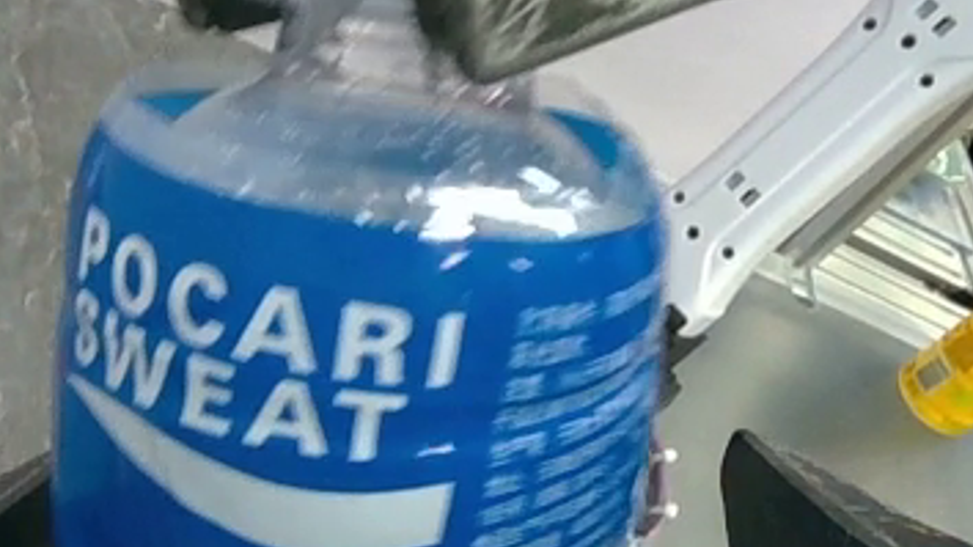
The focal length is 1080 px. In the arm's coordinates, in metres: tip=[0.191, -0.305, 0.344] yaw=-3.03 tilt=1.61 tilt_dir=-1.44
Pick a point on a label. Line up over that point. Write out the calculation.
Label: at (355, 449)
Spot straight below the gripper: (411, 456)
Error right in the image ≈ -0.027 m
Error up in the image ≈ -0.040 m
Image right, in the arm's axes = (cos(yaw), sin(yaw)) = (cos(-3.03), sin(-3.03)) = (-0.994, -0.111)
Image up, in the arm's axes = (-sin(yaw), cos(yaw)) = (0.111, -0.994)
Move = error right × image right + error up × image up = -0.027 × (-0.994, -0.111) + (-0.040) × (0.111, -0.994) = (0.022, 0.043) m
New position = tip + move = (0.191, -0.305) + (0.022, 0.043) = (0.213, -0.262) m
Length of the move = √(0.022² + 0.043²) = 0.048 m
Lined up before the move (within 0.02 m)? 0.048 ≥ 0.02, so no
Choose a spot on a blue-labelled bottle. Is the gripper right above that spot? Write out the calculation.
Blue-labelled bottle: at (366, 276)
Spot straight below the gripper: (411, 456)
Error right in the image ≈ -0.030 m
Error up in the image ≈ -0.034 m (as if seen from straight overhead; perspective puts the point's pixel above the landing spot)
Image right, in the arm's axes = (cos(yaw), sin(yaw)) = (cos(-3.03), sin(-3.03)) = (-0.994, -0.111)
Image up, in the arm's axes = (-sin(yaw), cos(yaw)) = (0.111, -0.994)
Move = error right × image right + error up × image up = -0.030 × (-0.994, -0.111) + (-0.034) × (0.111, -0.994) = (0.026, 0.037) m
New position = tip + move = (0.191, -0.305) + (0.026, 0.037) = (0.217, -0.268) m
Length of the move = √(0.026² + 0.037²) = 0.045 m
Lined up (within 0.02 m)? 0.045 ≥ 0.02, so no
